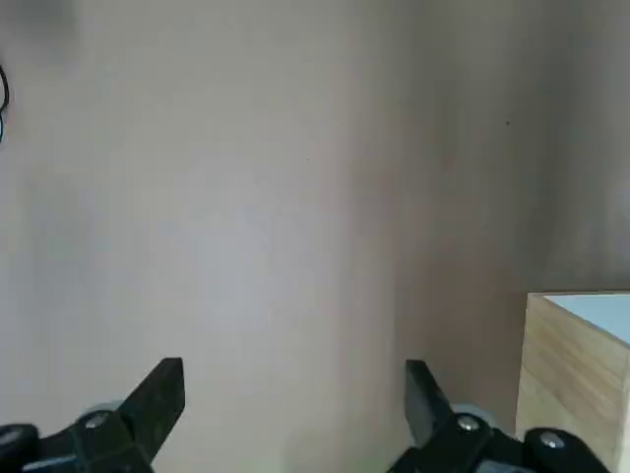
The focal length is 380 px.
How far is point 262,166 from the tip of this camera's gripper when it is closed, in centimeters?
44.8

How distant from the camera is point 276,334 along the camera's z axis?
0.617 meters

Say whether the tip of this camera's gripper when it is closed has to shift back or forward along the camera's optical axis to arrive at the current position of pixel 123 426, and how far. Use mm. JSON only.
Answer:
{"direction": "back", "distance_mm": 57}

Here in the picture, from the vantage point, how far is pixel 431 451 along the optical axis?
0.268 ft

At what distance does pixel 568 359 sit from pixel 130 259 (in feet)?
2.133

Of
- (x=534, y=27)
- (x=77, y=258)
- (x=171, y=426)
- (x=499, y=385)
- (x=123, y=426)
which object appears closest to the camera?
(x=123, y=426)

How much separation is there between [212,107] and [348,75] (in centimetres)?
20.2

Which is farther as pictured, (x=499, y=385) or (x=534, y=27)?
(x=499, y=385)

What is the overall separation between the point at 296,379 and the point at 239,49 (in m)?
0.515

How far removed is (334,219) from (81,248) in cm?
39.5

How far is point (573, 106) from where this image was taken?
55.4cm

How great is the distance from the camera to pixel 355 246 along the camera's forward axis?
59.1 centimetres

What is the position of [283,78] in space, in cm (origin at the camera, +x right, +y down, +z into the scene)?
(-4.8, -23.4, 54.4)

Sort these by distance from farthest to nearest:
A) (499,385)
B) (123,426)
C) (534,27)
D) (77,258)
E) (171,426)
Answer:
(499,385), (77,258), (534,27), (171,426), (123,426)

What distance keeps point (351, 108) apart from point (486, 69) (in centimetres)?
20.1

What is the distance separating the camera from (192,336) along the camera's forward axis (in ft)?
2.026

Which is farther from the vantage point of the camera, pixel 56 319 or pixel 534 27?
pixel 56 319

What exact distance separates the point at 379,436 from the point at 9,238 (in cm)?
67.9

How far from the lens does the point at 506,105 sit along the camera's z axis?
0.553m

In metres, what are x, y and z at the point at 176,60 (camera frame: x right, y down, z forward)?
(-0.199, -0.258, 0.539)

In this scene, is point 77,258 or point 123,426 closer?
point 123,426

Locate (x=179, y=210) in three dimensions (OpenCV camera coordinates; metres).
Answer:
(-0.208, -0.048, 0.579)

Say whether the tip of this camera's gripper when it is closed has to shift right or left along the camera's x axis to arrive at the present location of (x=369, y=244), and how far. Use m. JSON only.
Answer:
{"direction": "right", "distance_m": 0.090}

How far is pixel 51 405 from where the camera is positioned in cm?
63.9

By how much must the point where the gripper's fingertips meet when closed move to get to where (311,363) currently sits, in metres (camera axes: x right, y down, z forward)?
(0.000, 0.148, 0.471)

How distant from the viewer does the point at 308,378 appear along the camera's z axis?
633 mm

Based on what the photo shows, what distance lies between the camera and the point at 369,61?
1.775ft
